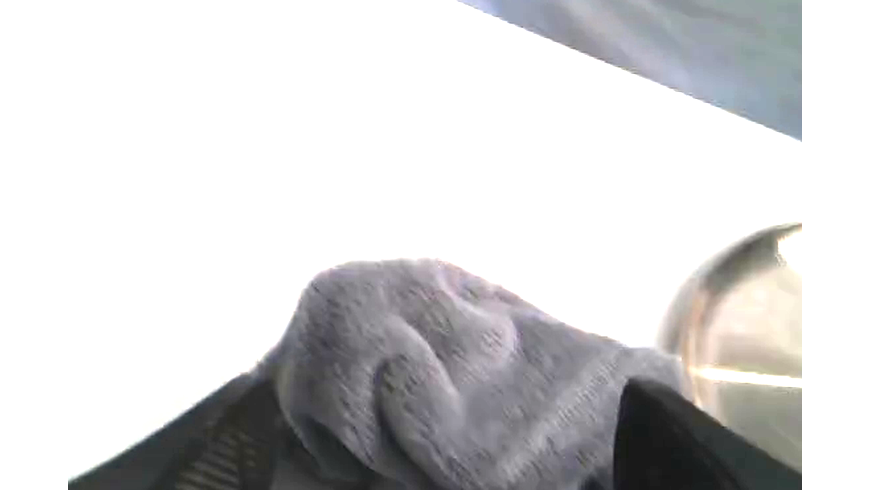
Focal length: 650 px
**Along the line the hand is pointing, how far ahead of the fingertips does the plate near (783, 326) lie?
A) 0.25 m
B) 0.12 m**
A)

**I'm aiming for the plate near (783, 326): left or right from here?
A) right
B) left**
A)

